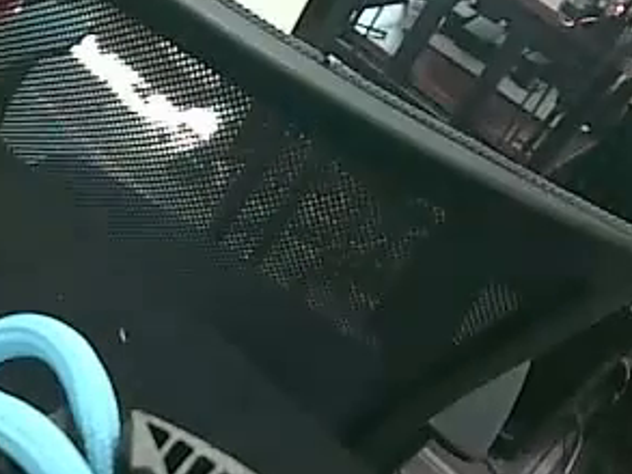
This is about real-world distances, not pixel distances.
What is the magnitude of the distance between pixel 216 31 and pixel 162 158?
0.10 m

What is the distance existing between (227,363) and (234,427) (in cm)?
4.6

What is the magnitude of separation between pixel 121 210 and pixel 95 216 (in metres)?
0.02

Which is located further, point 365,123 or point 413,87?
point 413,87

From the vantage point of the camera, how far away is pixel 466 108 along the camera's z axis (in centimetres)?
136.2

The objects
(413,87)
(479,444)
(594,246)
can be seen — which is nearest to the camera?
(594,246)

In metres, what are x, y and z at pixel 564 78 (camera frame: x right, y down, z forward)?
(0.304, -0.197, 1.295)

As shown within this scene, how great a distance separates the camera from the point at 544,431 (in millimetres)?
1608

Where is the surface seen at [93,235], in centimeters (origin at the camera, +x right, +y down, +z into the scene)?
(-13.7, -0.1, 59.6)

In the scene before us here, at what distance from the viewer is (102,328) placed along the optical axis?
0.54 metres

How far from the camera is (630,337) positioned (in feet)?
4.76

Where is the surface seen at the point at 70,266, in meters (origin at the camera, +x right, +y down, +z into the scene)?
(-0.145, 0.017, 0.567)

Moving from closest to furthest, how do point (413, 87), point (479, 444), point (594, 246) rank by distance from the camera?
point (594, 246), point (479, 444), point (413, 87)

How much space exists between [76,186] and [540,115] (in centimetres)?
84.0

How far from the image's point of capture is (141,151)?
582 mm

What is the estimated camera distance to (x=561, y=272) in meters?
0.51

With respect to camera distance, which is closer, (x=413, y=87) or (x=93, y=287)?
(x=93, y=287)

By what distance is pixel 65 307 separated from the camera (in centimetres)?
54.2

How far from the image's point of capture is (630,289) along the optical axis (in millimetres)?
507

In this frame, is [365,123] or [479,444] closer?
[365,123]

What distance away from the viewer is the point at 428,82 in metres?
1.41

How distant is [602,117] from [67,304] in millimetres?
915

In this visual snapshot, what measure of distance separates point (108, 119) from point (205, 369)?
16.1 centimetres
